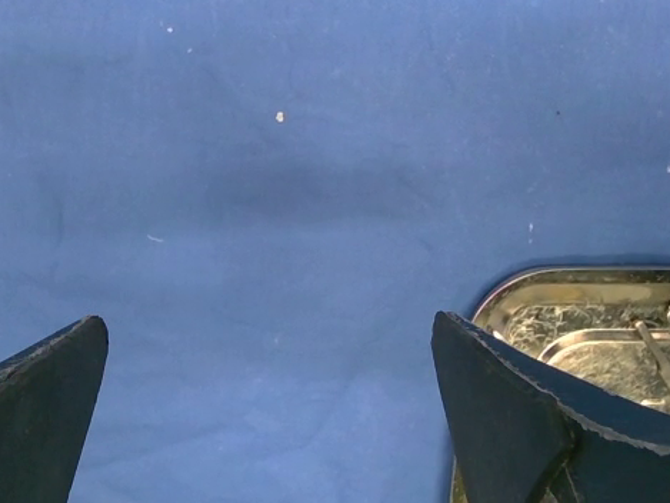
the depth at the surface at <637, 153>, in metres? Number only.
0.23

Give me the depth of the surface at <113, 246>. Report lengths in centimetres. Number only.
24

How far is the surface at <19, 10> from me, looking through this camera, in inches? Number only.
8

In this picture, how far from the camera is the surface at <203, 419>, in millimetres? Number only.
267

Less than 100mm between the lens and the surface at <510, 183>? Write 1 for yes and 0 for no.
0

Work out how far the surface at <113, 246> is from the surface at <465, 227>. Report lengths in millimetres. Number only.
150

